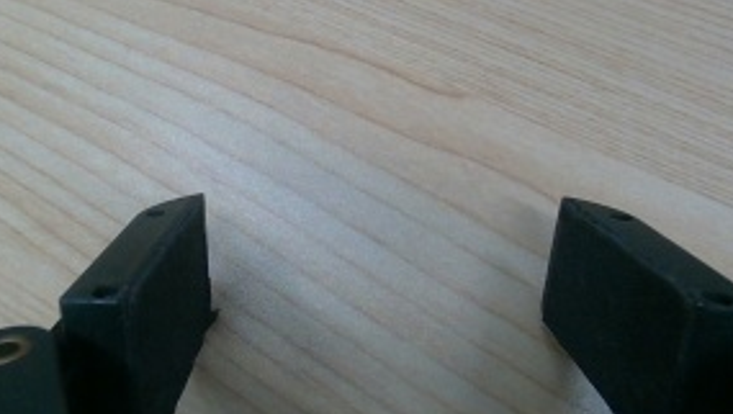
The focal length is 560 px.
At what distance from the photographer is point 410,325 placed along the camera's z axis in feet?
0.349

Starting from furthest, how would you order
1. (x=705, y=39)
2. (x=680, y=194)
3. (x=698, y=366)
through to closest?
(x=705, y=39) > (x=680, y=194) > (x=698, y=366)

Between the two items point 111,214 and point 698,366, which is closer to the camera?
point 698,366

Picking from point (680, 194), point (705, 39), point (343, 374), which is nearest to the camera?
point (343, 374)

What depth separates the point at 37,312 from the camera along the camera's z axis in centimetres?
10.2

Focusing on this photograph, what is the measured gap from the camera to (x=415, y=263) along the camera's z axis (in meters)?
0.113

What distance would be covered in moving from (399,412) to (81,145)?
0.292 ft

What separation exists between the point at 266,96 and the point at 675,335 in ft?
0.317

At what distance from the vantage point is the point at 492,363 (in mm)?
104

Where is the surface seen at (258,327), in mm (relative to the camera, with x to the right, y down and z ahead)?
(-20, 23, 104)

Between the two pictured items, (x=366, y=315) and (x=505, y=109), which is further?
(x=505, y=109)

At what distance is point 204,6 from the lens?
0.476 feet

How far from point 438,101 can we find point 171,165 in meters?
0.063

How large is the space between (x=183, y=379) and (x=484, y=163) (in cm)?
7.8

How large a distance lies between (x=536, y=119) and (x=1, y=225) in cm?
11.9

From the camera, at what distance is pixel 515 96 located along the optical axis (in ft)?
0.444

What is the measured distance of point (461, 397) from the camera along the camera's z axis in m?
0.100

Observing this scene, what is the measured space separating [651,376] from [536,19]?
0.344 ft

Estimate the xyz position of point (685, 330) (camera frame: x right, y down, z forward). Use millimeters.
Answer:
(36, 14, 66)

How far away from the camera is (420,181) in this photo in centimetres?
12.2

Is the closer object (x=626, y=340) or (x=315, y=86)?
(x=626, y=340)

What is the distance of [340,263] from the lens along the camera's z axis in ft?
0.366

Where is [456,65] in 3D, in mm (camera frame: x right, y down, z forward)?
(22, -35, 139)
